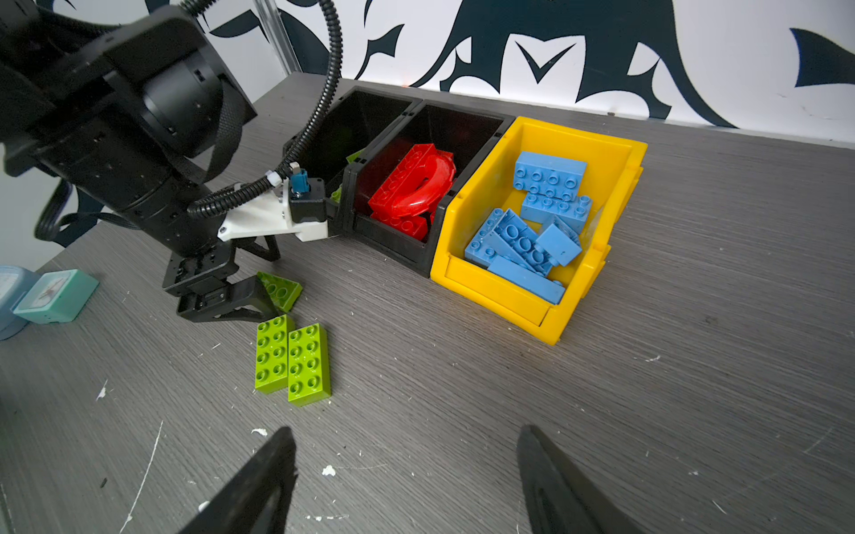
> Counting pixel columns from the left edge, does the yellow plastic bin at (612, 156) come after the middle column?
Yes.
> Would you disagree or agree that, from the camera's view, the green brick at (310, 388) is not on the gripper's left?
Disagree.
